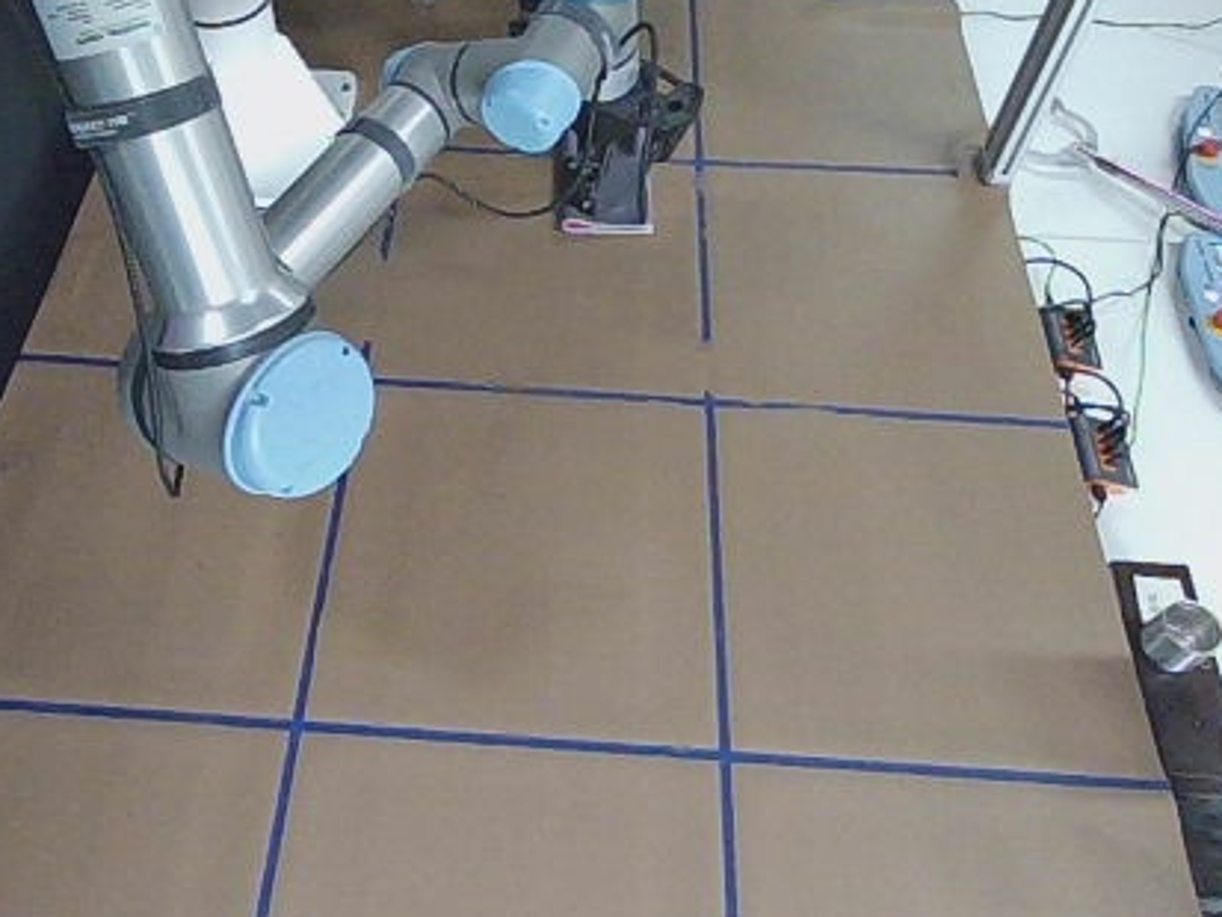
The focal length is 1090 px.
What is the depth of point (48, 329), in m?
1.294
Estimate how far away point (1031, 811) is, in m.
0.976
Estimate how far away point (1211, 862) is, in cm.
101.7
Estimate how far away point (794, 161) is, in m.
1.464
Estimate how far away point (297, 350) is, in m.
0.712
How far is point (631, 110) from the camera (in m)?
1.070
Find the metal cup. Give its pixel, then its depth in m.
(1176, 637), 1.078 m
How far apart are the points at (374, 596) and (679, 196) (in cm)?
67.7
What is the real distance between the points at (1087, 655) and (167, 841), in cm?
88.0
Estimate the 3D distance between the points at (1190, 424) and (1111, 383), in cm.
10.9
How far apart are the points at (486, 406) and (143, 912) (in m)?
0.601
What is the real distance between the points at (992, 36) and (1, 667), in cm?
170.9
